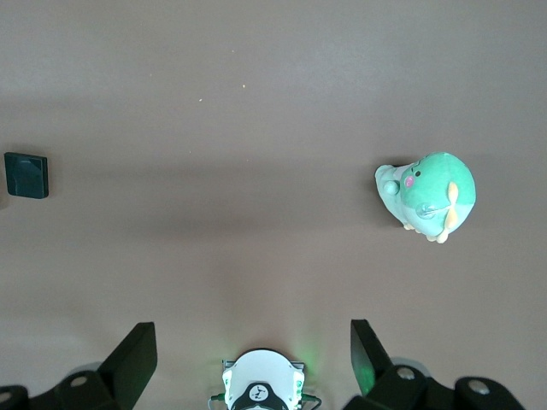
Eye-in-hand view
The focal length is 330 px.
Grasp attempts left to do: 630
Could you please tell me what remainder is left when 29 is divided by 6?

The remainder is 5 when 29 is divided by 6.

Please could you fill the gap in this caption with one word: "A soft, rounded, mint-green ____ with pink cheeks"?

Plushie

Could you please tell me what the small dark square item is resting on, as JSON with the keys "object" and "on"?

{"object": "small dark square item", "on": "plain greyish surface"}

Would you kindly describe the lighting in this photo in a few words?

Soft, with faint shadows

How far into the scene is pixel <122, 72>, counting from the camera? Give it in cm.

Looks like 59.0 cm.

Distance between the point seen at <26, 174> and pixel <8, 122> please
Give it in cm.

Around 10.3 cm, point to point.

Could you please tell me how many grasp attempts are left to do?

630 grasp attempts

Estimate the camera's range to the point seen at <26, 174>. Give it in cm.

63.1 cm, roughly.

